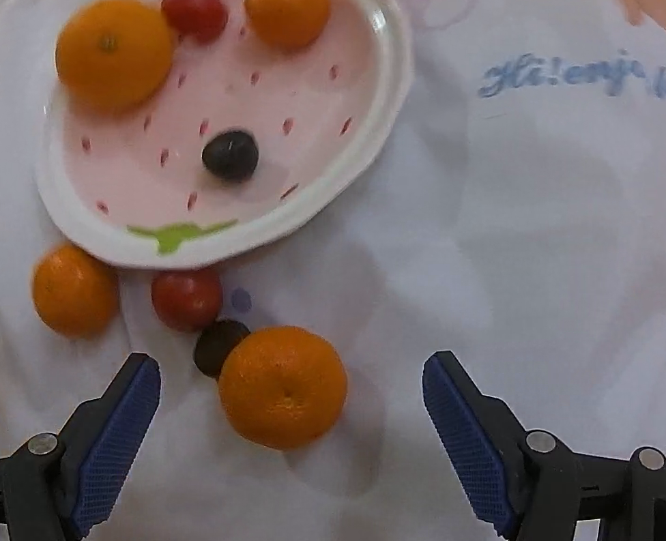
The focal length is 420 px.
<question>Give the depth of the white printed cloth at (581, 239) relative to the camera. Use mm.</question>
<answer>137 mm or so.</answer>
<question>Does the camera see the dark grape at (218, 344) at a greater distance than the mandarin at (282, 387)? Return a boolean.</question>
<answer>true</answer>
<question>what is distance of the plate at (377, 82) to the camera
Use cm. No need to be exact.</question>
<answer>The depth is 17 cm.</answer>
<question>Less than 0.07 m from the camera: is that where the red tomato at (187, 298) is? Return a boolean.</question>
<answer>false</answer>
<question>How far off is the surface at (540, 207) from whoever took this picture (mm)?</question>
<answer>The camera is 146 mm from the surface at (540, 207).</answer>
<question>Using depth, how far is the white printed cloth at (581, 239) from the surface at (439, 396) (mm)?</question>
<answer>Looks like 85 mm.</answer>
